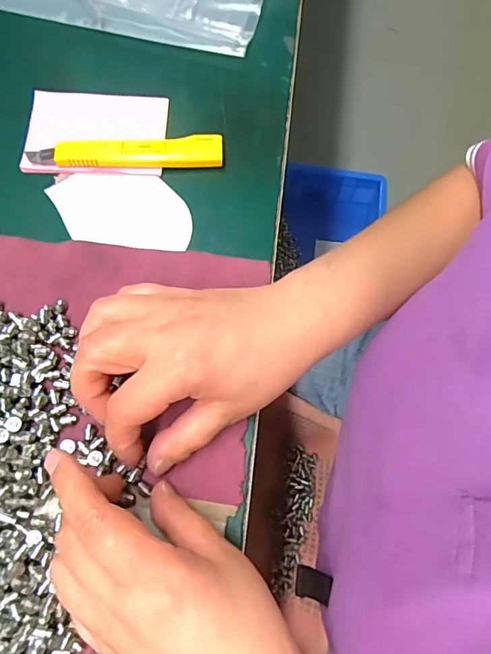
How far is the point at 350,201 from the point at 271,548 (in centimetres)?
92.3

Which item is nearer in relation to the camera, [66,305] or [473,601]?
[473,601]

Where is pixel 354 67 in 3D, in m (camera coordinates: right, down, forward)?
(0.383, -0.913, 1.678)

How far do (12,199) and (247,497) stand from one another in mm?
253

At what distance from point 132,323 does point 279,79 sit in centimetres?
24.0

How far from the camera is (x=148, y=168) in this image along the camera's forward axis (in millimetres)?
331

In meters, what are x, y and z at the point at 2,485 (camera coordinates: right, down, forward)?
(-0.131, 0.086, 0.258)

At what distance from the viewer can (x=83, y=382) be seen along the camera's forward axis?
0.784 ft

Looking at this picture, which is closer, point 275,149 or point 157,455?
point 157,455

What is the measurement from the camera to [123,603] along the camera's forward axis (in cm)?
19.2

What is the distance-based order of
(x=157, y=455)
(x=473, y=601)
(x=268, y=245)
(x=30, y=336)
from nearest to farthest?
(x=473, y=601), (x=157, y=455), (x=30, y=336), (x=268, y=245)

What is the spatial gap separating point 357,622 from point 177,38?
1.333 ft

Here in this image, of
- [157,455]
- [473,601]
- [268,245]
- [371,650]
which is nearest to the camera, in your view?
[473,601]

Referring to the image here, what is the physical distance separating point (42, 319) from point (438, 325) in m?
0.224

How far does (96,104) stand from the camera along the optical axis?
356 mm

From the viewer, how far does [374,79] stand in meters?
1.725

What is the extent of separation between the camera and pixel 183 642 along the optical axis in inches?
7.45

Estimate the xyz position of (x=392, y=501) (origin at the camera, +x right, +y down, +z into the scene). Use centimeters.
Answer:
(6.9, 8.2, 22.4)

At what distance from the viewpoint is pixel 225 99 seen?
14.05 inches

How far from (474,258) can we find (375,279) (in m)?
0.054

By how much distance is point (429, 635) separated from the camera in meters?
0.187

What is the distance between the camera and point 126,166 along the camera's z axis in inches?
12.97

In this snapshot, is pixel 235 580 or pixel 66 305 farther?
pixel 66 305
